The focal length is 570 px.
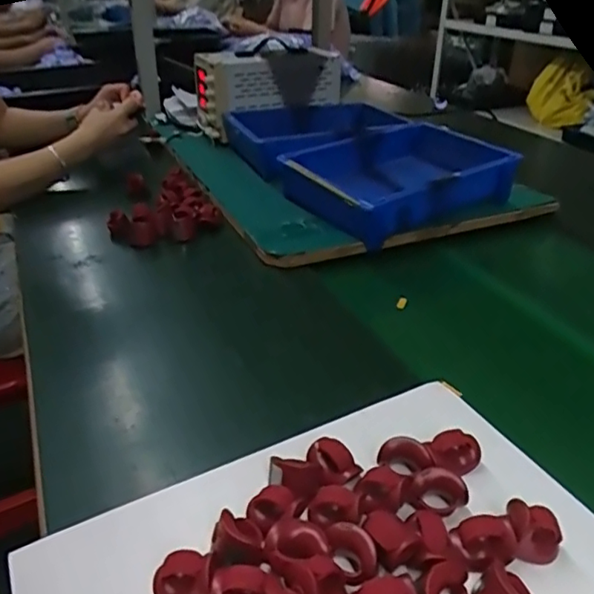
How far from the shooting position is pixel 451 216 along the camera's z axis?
81.0 cm

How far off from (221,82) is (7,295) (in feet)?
1.628

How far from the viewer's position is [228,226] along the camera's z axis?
778 millimetres

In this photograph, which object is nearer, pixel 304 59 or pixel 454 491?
pixel 454 491

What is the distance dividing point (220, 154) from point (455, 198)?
48.6cm

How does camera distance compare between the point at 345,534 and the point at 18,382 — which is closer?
the point at 345,534

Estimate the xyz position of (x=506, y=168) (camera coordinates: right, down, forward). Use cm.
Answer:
(30.5, -18.7, 83.4)

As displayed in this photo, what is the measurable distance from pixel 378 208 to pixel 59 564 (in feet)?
1.625

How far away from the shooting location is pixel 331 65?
109.6 cm

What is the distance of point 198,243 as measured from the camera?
2.564ft

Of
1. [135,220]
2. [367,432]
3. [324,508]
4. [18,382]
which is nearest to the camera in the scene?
[324,508]

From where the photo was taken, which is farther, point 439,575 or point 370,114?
point 370,114

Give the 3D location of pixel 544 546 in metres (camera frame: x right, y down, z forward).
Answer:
(0.159, 0.160, 0.368)

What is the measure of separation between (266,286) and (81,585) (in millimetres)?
425

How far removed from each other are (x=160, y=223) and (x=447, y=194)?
0.387 metres

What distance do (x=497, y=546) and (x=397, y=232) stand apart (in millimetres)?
448

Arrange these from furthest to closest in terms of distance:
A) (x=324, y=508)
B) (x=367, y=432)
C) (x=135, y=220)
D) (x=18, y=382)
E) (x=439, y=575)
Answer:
(x=18, y=382)
(x=135, y=220)
(x=367, y=432)
(x=324, y=508)
(x=439, y=575)

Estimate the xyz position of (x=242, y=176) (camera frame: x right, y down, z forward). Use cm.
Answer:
(-10.5, -23.1, 110.2)

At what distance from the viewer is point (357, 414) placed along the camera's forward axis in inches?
19.34

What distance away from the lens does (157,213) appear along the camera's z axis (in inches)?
29.96

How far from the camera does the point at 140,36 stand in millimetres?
1057

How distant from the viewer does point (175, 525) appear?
44.1 centimetres

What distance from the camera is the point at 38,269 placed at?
710mm
